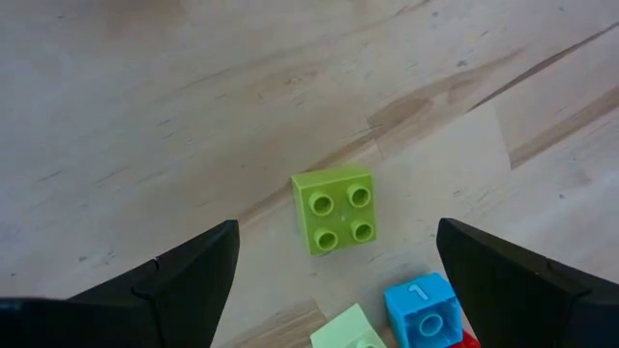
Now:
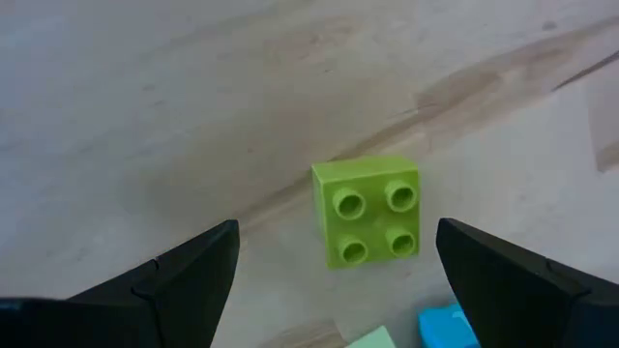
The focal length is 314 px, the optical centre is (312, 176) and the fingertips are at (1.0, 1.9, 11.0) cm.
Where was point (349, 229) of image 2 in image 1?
[322, 223]
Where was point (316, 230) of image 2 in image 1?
[296, 226]
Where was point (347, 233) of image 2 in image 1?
[321, 225]
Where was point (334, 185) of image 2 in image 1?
[309, 190]
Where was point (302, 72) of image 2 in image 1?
[280, 106]
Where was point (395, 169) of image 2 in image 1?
[354, 175]
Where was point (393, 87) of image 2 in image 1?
[350, 113]
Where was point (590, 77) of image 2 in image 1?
[496, 99]
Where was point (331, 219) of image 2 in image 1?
[308, 216]
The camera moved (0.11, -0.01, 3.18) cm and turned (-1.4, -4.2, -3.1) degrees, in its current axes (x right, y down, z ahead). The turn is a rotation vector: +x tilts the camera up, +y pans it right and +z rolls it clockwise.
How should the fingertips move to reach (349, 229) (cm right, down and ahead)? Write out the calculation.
Match in image 1: (322, 223)
Lens distortion: small
With the camera's turn undone = (322, 223) rotated by (1.4, 4.2, 3.1) degrees = (343, 216)
Shift in y = 216 - 229 = -13 px
Pixels from centre = 216 - 176 = 40 px
Depth = (focal length * move down - pixels from centre * move ahead) / shift = (314 * (-0.01) - 40 * 3.18) / (-13) = (-3.14 - 127.2) / (-13) = -130.34 / (-13) = 10.0 cm
Right of the camera = (x - centre x) * depth / focal length = (349 - 312) * 10.0 / 314 = 1.2 cm
Down from the camera = (y - centre y) * depth / focal length = (229 - 176) * 10.0 / 314 = 1.7 cm
From the fingertips = (right, down, depth) - fingertips = (1.2, 1.7, 10.0) - (1.0, 1.9, 11.0) = (0.2, -0.2, -1.0) cm
Is that point where the fingertips would close? yes
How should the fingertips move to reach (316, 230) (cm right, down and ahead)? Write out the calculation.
Match in image 1: (296, 226)
Lens distortion: small
With the camera's turn undone = (296, 226) rotated by (1.4, 4.2, 3.1) degrees = (317, 218)
Shift in y = 218 - 230 = -12 px
Pixels from centre = 218 - 176 = 42 px
Depth = (focal length * move down - pixels from centre * move ahead) / shift = (314 * (-0.01) - 42 * 3.18) / (-12) = (-3.14 - 133.56) / (-12) = -136.7 / (-12) = 11.4 cm
Right of the camera = (x - centre x) * depth / focal length = (316 - 312) * 11.4 / 314 = 0.1 cm
Down from the camera = (y - centre y) * depth / focal length = (230 - 176) * 11.4 / 314 = 2.0 cm
From the fingertips = (right, down, depth) - fingertips = (0.1, 2.0, 11.4) - (1.0, 1.9, 11.0) = (-0.9, 0.1, 0.4) cm
Is that point where the fingertips would close? yes
